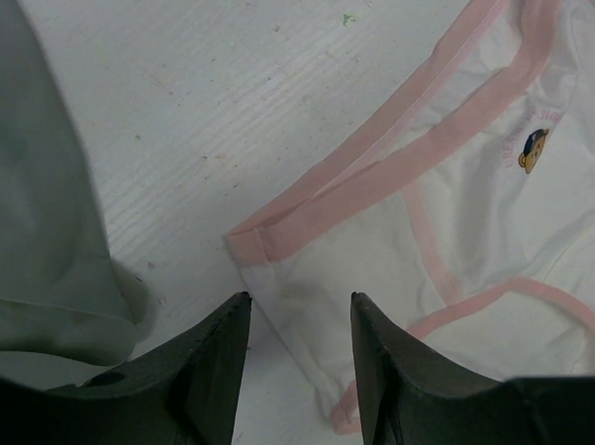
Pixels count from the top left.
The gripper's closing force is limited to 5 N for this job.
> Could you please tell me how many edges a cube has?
Twelve edges
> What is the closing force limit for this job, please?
The closing force limit is 5 N.
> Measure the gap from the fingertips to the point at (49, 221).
Approximately 4 in.
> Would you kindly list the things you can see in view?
White garment with pink trim, greyish-green item, black gripper fingers, pale surface
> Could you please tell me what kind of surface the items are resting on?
They are resting on a pale, flat surface with a few small marks and specks.
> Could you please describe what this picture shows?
A dark two-fingered gripper is positioned over a white garment with pink trim, with a greyish-green item at the left, all on a pale surface.
